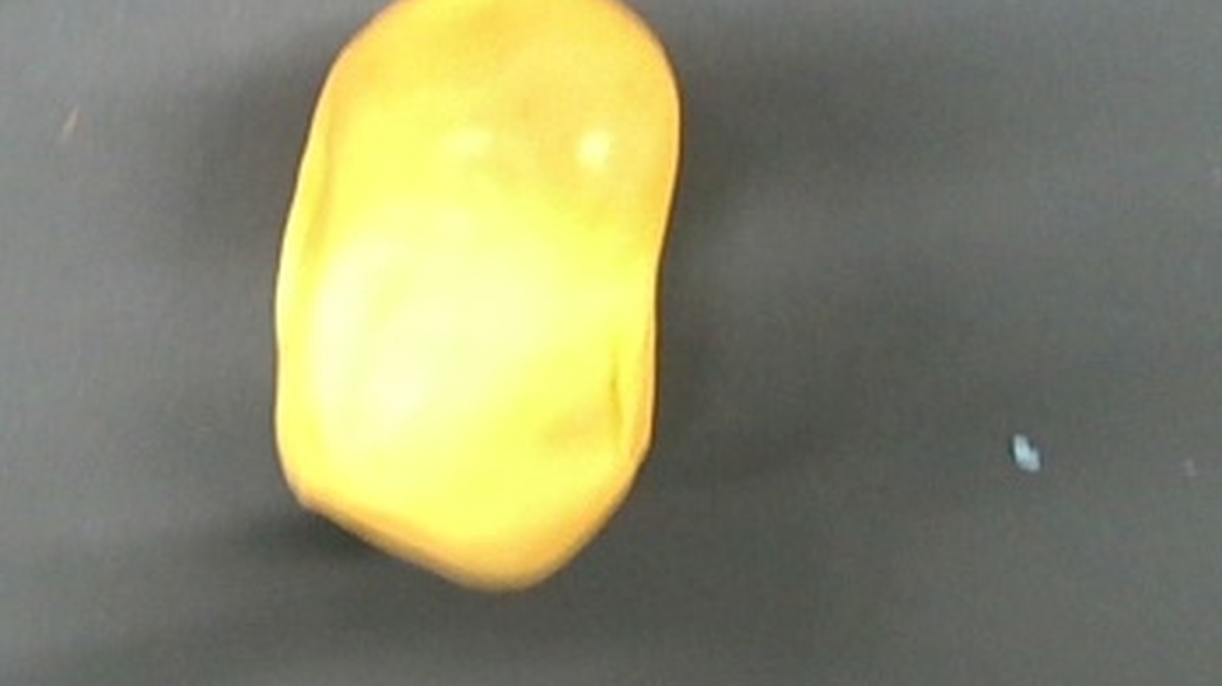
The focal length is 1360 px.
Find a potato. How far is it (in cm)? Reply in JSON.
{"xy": [474, 274], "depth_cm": 18.6}
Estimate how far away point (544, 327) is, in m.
0.19
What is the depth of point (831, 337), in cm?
24.5
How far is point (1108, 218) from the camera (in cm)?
24.4
